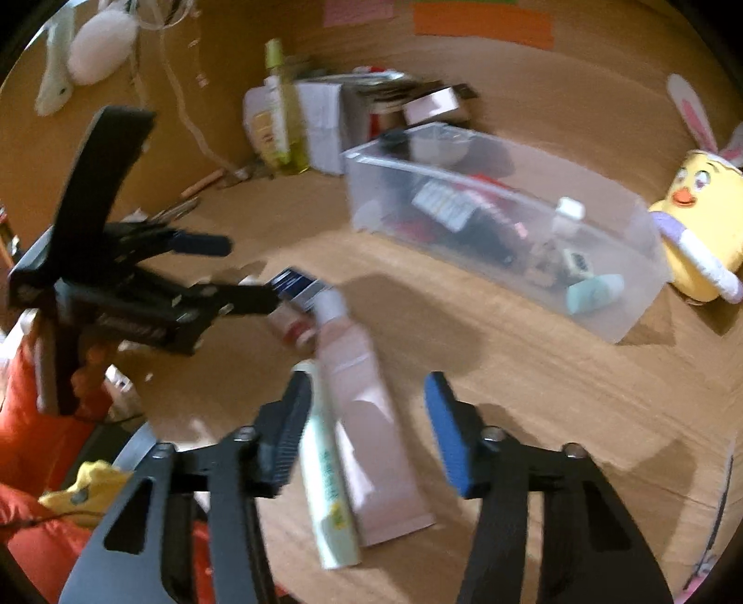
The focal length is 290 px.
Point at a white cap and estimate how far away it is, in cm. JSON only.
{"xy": [329, 305], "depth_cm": 17.5}
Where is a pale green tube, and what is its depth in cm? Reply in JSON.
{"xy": [331, 516], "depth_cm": 9.8}
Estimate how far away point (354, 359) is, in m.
0.155
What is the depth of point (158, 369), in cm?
16.8
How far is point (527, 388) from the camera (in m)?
0.145
